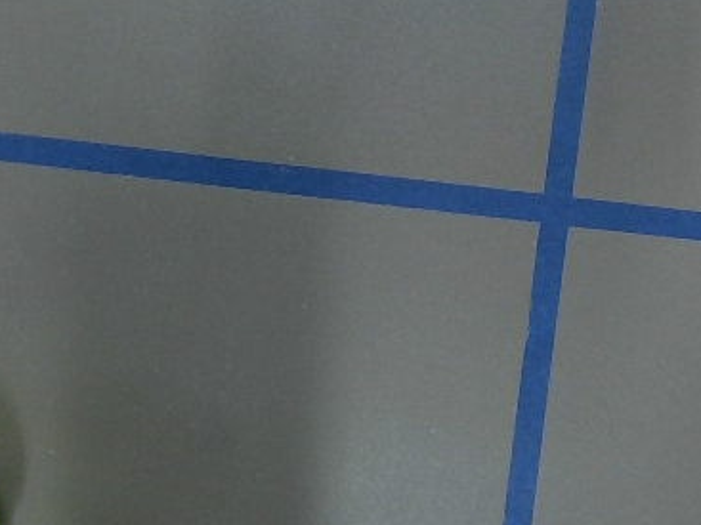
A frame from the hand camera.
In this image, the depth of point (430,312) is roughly 310 mm.
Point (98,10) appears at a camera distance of 309 mm.
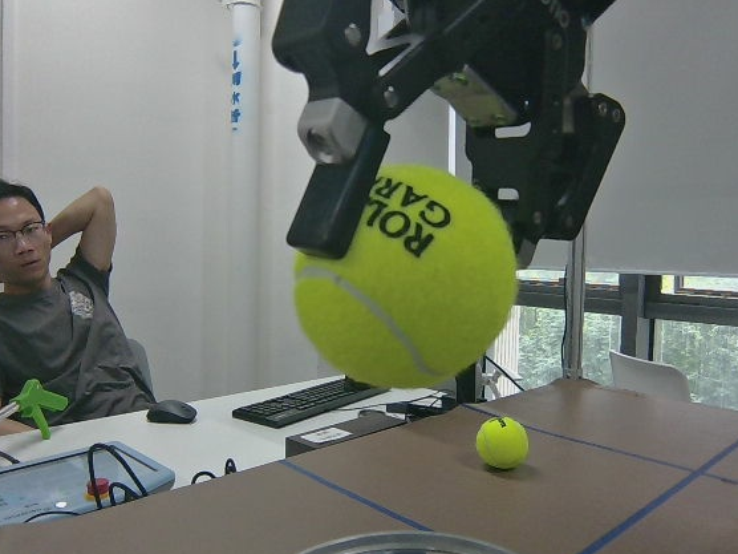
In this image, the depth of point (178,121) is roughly 2715 mm.
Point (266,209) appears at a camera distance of 2686 mm.
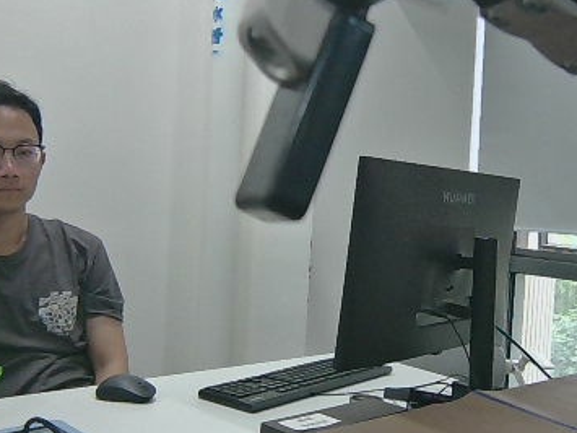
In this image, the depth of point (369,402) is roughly 1170 mm.
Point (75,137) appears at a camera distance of 2703 mm.
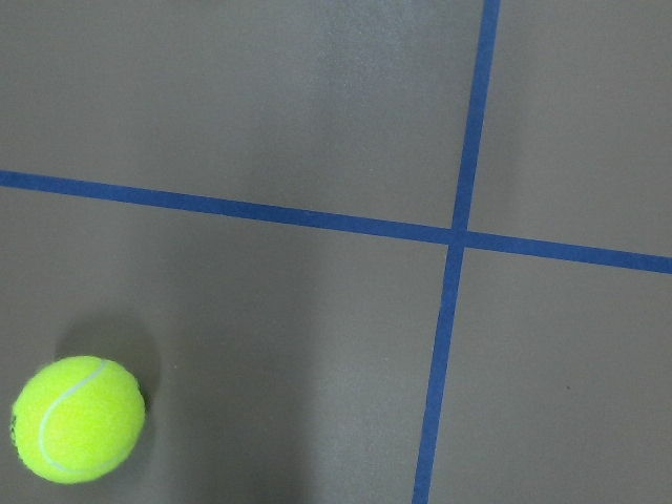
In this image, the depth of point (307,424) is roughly 311 mm.
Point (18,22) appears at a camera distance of 307 mm.
